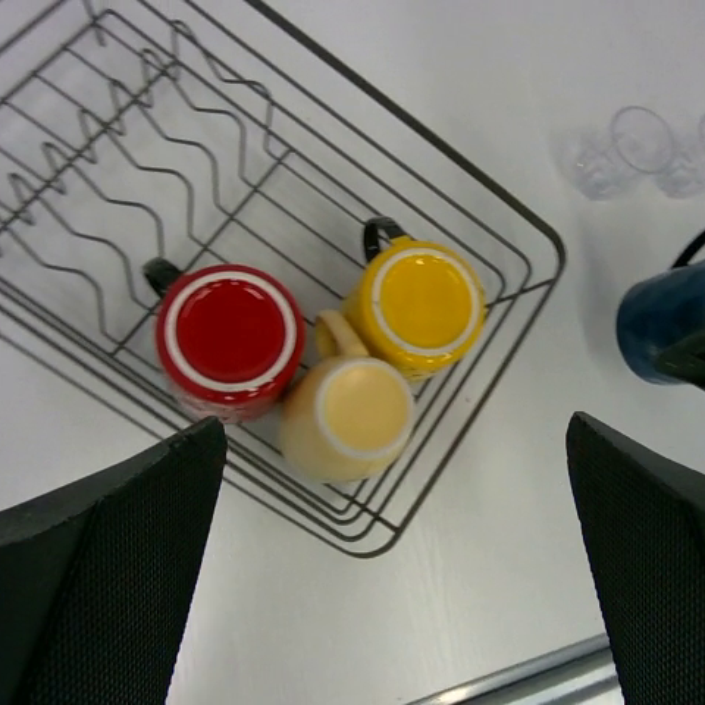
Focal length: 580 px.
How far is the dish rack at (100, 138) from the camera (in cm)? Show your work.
Real span ≈ 28.2 cm
Edge pixels: (91, 395), (317, 43)
Span in the image = √((317 - 91)² + (395 - 43)²) = 418 px
Distance from the camera = focal length × real span / span in the image = 580 × 28.2 / 418 = 39.1 cm
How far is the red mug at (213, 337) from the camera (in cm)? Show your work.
Real span ≈ 7.9 cm
Edge pixels: (158, 347), (301, 322)
Span in the image = √((301 - 158)² + (347 - 322)²) = 145 px
Distance from the camera = focal length × real span / span in the image = 580 × 7.9 / 145 = 31.6 cm
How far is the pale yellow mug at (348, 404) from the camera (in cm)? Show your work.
Real span ≈ 7.0 cm
Edge pixels: (297, 384), (411, 429)
Span in the image = √((411 - 297)² + (429 - 384)²) = 123 px
Distance from the camera = focal length × real span / span in the image = 580 × 7.0 / 123 = 33.0 cm
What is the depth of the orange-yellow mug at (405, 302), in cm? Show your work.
Real span ≈ 8.0 cm
Edge pixels: (360, 279), (475, 338)
Span in the image = √((475 - 360)² + (338 - 279)²) = 129 px
Distance from the camera = focal length × real span / span in the image = 580 × 8.0 / 129 = 36.0 cm
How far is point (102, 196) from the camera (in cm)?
41.7
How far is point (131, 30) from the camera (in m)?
0.451
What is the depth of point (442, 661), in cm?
42.3
